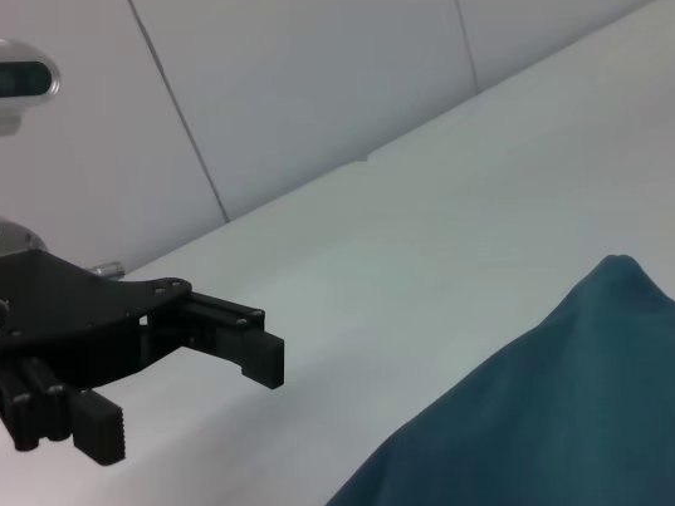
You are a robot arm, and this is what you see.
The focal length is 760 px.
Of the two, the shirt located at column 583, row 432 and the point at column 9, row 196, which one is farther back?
point at column 9, row 196
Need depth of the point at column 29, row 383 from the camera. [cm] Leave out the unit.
30.2
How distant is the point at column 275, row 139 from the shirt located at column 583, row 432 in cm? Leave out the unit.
62.4
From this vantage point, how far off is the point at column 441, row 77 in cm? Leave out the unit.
101.3
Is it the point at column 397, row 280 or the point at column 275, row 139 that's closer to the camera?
point at column 397, row 280
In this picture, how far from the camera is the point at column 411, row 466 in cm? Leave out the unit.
40.9
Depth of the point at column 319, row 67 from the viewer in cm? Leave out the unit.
93.2
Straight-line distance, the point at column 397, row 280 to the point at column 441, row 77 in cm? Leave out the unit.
47.3
